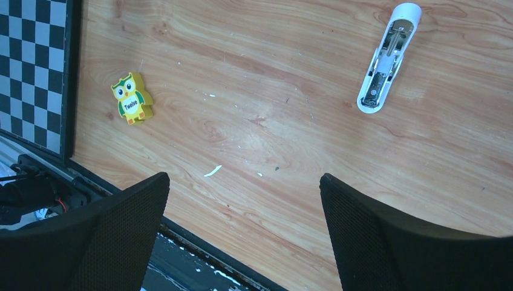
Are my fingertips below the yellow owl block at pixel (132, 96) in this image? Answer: yes
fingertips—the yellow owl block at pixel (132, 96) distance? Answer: ~308 millimetres
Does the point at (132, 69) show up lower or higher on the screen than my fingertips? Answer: higher
